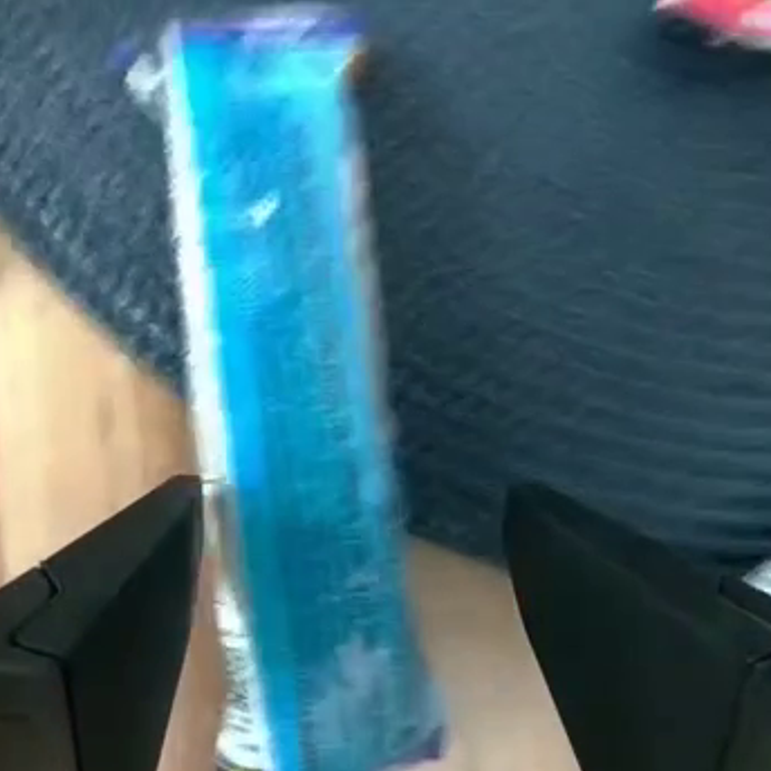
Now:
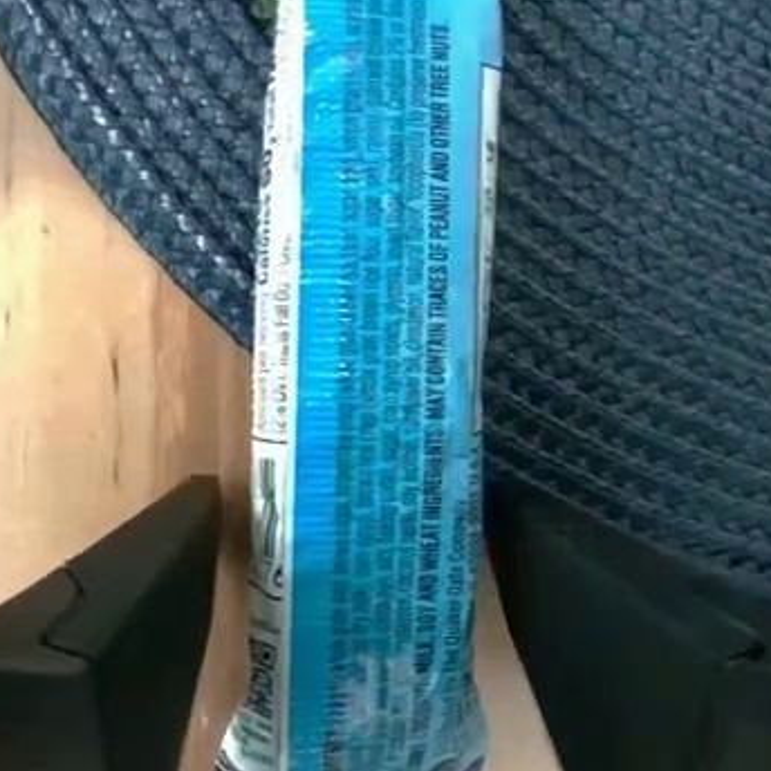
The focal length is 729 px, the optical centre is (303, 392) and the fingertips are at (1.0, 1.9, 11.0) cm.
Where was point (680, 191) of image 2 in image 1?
[533, 239]
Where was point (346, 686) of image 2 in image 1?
[308, 672]
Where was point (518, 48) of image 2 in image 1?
[384, 133]
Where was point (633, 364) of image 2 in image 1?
[510, 386]
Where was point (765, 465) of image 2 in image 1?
[634, 461]
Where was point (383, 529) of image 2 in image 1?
[316, 537]
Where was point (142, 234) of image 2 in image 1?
[96, 310]
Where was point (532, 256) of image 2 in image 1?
[415, 302]
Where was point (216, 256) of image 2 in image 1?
[150, 324]
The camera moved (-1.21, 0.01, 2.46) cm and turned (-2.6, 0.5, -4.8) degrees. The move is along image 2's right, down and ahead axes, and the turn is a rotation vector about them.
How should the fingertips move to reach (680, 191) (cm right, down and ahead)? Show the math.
Same point in image 1: (533, 239)
Lens distortion: small
Without the rotation = (533, 239) rotated by (2.6, -0.5, 4.8) degrees = (542, 224)
Parallax in x = 542 - 680 = -138 px
Pixels from centre = 542 - 303 = 239 px
Depth = (focal length · move right - pixels from centre · move ahead) / parallax = (729 · (-1.21) - 239 · 2.46) / (-138) = (-882.09 - 587.94) / (-138) = -1470.03 / (-138) = 10.7 cm
Right of the camera = (x - centre x) · depth / focal length = (680 - 303) · 10.7 / 729 = 5.5 cm
Down from the camera = (y - centre y) · depth / focal length = (191 - 392) · 10.7 / 729 = -3.0 cm
Offset = (right, down, depth) - fingertips = (5.5, -3.0, 10.7) - (1.0, 1.9, 11.0) = (4.5, -4.9, -0.3) cm
Between the fingers? no
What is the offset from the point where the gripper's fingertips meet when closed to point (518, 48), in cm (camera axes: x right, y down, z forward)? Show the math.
Same point in image 1: (384, 133)
Lens distortion: small
Without the rotation = (384, 133) rotated by (2.6, -0.5, 4.8) degrees = (402, 103)
Parallax in x = 402 - 518 = -116 px
Pixels from centre = 402 - 303 = 99 px
Depth = (focal length · move right - pixels from centre · move ahead) / parallax = (729 · (-1.21) - 99 · 2.46) / (-116) = (-882.09 - 243.54) / (-116) = -1125.63 / (-116) = 9.7 cm
Right of the camera = (x - centre x) · depth / focal length = (518 - 303) · 9.7 / 729 = 2.9 cm
Down from the camera = (y - centre y) · depth / focal length = (48 - 392) · 9.7 / 729 = -4.6 cm
Offset = (right, down, depth) - fingertips = (2.9, -4.6, 9.7) - (1.0, 1.9, 11.0) = (1.9, -6.5, -1.3) cm
Between the fingers? no
